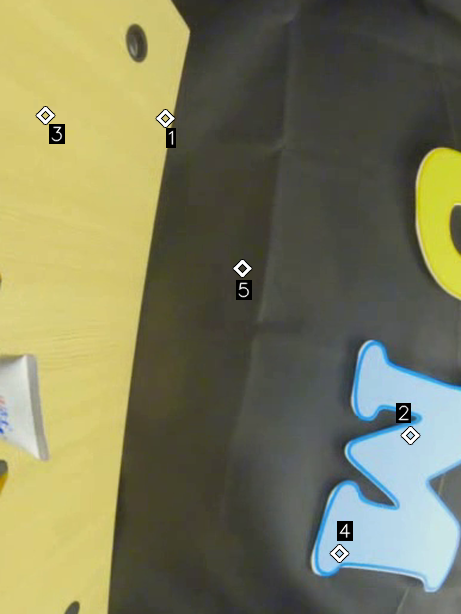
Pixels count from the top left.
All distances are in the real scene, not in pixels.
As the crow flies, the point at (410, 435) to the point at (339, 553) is 21.5 centimetres.
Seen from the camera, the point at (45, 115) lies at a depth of 29.0 centimetres.
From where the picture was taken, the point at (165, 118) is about 52.8 centimetres away.
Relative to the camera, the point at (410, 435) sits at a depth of 48.7 centimetres.
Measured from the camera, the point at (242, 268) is 57.5 centimetres away.
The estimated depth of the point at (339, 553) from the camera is 48.0 centimetres.
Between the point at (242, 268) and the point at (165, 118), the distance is 26.7 centimetres.
